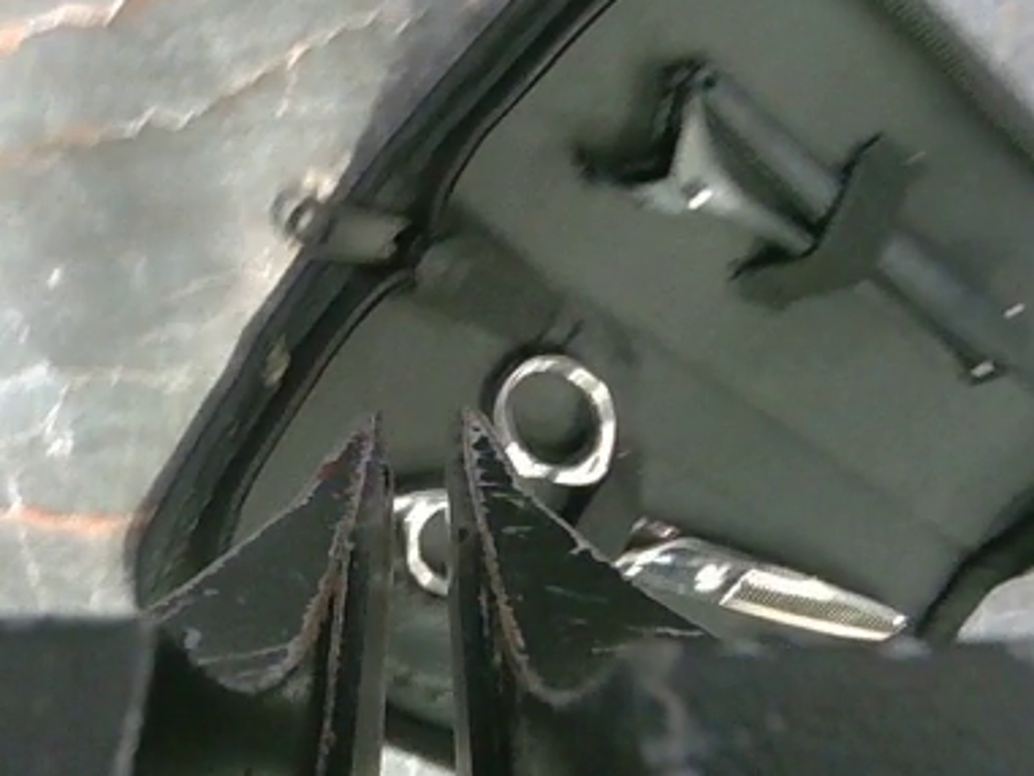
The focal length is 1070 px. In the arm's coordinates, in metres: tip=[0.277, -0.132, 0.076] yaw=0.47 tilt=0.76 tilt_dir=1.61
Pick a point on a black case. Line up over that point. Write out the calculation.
Black case: at (804, 430)
Spot straight below the gripper: (307, 346)
Gap right in the picture ≈ 0.131 m
Gap up in the picture ≈ -0.036 m
Picture right, in the arm's axes = (cos(yaw), sin(yaw)) = (cos(0.47), sin(0.47)) = (0.892, 0.453)
Picture up, in the arm's axes = (-sin(yaw), cos(yaw)) = (-0.453, 0.892)
Move = gap right * picture right + gap up * picture up = 0.131 * (0.892, 0.453) + (-0.036) * (-0.453, 0.892) = (0.133, 0.027) m
Target = tip + move = (0.277, -0.132) + (0.133, 0.027) = (0.410, -0.105) m
Distance to move = sqrt(0.133^2 + 0.027^2) = 0.136 m
Lined up before the move (within 0.02 m)? 0.136 >= 0.02, so no
